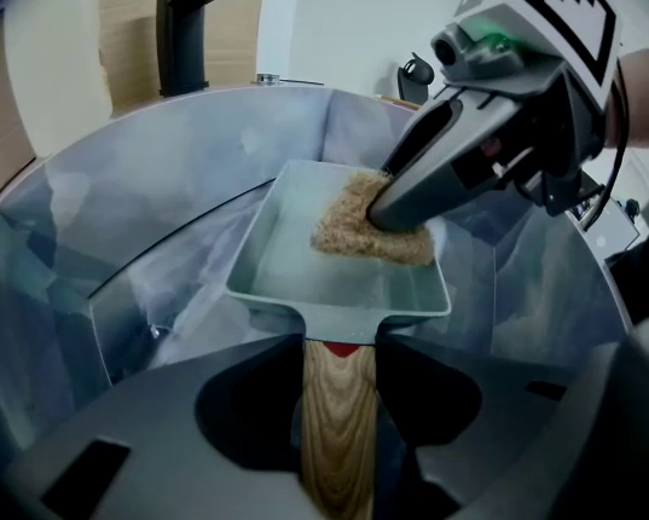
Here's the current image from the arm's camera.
Query: Can you tell if the pan located at <288, 258> is closer to the camera than the point at <326, 84>?
Result: yes
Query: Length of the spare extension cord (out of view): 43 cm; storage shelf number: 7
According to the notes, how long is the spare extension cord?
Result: 43 cm
Query: How far does the point at <423, 97> lie from the point of view of this shot?
Result: I'd estimate 884 mm.
Query: Depth estimate for the point at <368, 380>, please.
Result: It's about 83 mm away.
Query: What is the depth value of the point at <253, 273>?
Result: Roughly 157 mm from the viewpoint.
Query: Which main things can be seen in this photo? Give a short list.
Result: Square pan, brown fibrous clump, robot grippers, human arm
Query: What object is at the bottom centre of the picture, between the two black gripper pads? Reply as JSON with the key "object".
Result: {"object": "wooden handle"}
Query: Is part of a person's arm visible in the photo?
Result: Yes, part of an arm can be seen at the right edge.
